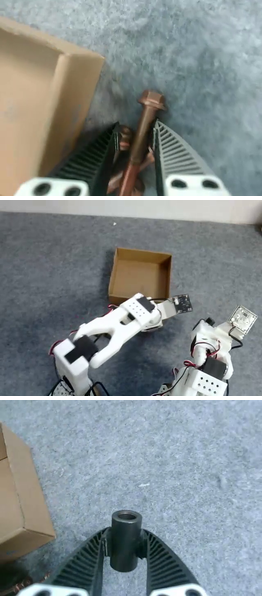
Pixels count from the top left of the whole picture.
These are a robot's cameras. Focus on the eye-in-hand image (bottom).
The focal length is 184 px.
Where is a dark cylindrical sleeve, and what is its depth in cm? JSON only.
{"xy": [125, 543], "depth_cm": 11.7}
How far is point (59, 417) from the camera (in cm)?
27.6
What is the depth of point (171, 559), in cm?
9.5
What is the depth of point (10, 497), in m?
0.241
